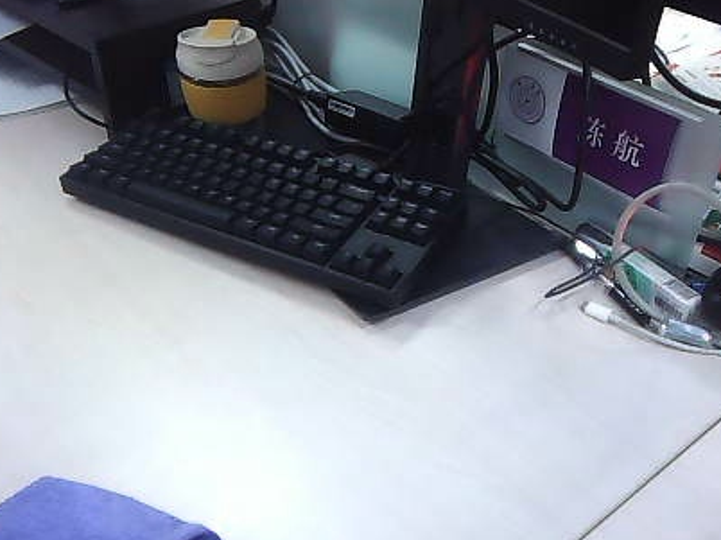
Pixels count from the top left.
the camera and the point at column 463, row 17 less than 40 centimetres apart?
No
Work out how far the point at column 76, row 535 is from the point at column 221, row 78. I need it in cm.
~48.9 centimetres
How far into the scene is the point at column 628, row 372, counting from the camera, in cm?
~61.8 centimetres
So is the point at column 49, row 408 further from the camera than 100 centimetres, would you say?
No
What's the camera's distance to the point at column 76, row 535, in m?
~0.445 metres
